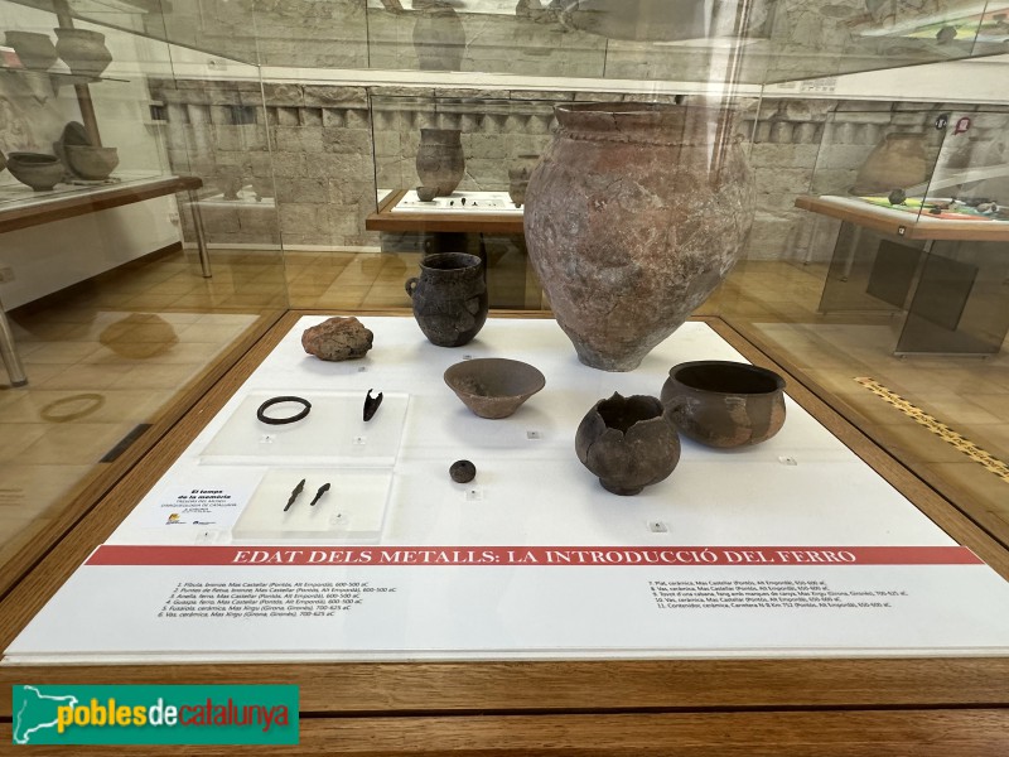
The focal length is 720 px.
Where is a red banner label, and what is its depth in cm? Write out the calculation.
Position in the image: (535, 557)
Edge pixels: (93, 557), (976, 557)
Size in the image = 976 − 93 = 883 px
Physical size ≈ 99.7 cm
Distance from the camera = focal length × physical size / size in the image = 720 × 99.7 / 883 = 81.3 cm
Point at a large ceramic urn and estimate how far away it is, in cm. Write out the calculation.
Position in the image: (636, 221)
Edge pixels: (585, 362), (676, 105)
Size in the image = √((676 − 585)² + (362 − 105)²) = 273 px
Physical size ≈ 40.0 cm
Distance from the camera = focal length × physical size / size in the image = 720 × 40.0 / 273 = 105.5 cm
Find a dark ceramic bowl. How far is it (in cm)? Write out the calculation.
Position in the image: (724, 403)
Edge pixels: (662, 394), (783, 410)
Size in the image = √((783 − 662)² + (410 − 394)²) = 122 px
Physical size ≈ 16.9 cm
Distance from the camera = focal length × physical size / size in the image = 720 × 16.9 / 122 = 99.7 cm
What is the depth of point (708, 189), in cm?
103.3
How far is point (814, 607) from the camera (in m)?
0.76
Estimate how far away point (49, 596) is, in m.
0.76
